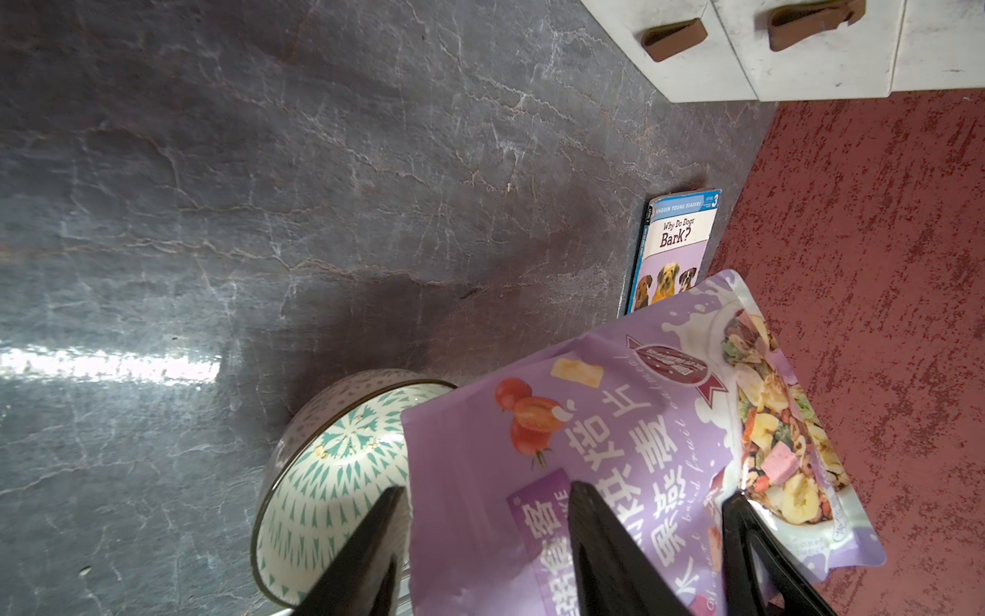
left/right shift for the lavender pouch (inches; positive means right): 2.0
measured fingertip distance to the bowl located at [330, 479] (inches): 5.9
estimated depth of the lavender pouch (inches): 5.6
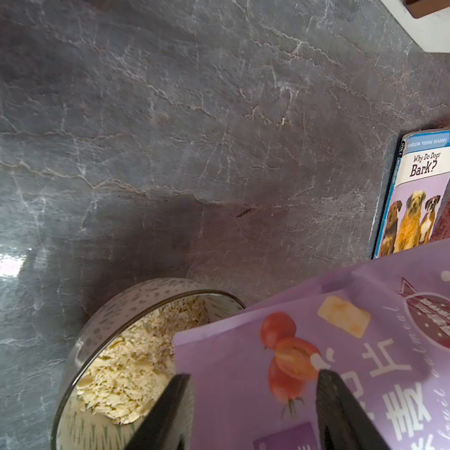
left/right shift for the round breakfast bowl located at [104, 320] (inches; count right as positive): -2.9
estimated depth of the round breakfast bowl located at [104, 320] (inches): 6.0
